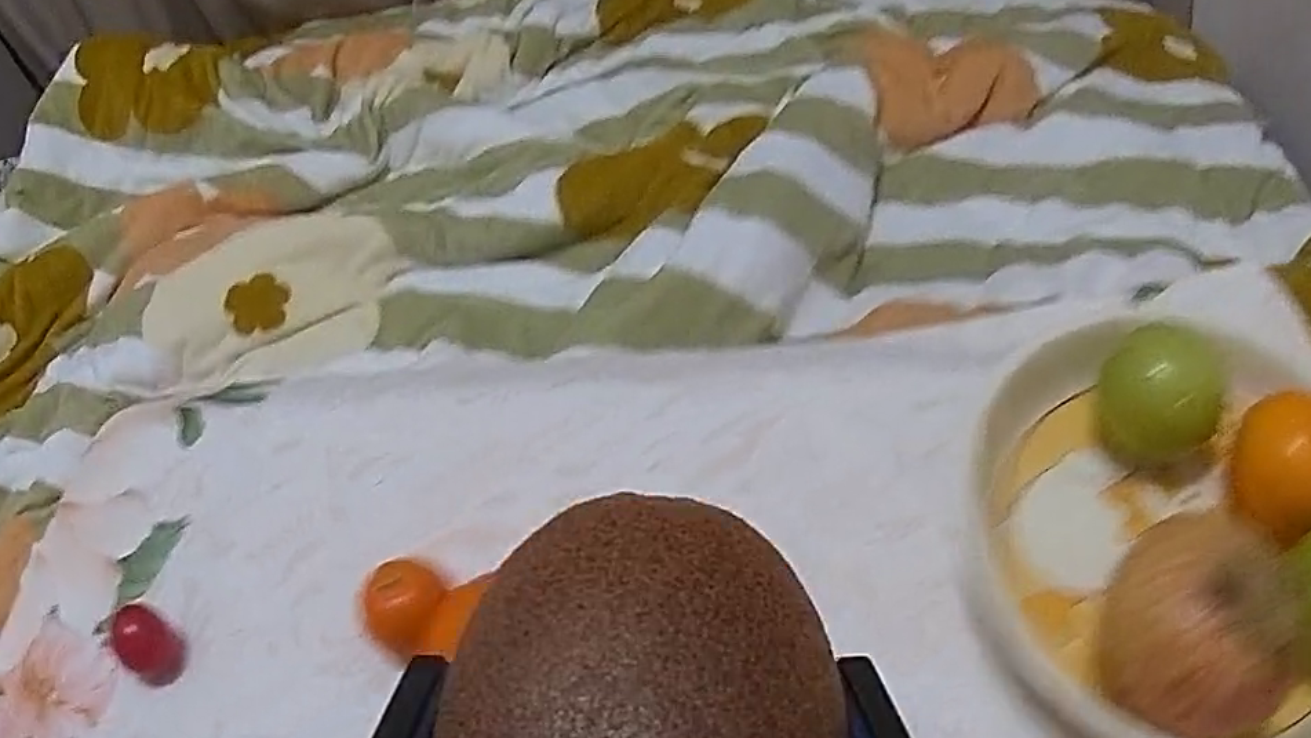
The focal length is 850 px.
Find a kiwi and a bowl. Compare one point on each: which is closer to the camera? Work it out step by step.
Kiwi: at (644, 709), depth ~ 8.8 cm
Bowl: at (1058, 367), depth ~ 30.8 cm
Depths: 8.8 < 30.8
Closer to the camera: kiwi
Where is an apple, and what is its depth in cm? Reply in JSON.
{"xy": [1165, 380], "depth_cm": 26.6}
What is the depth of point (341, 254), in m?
0.743
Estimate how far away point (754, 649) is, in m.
0.094
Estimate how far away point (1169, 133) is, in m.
0.697
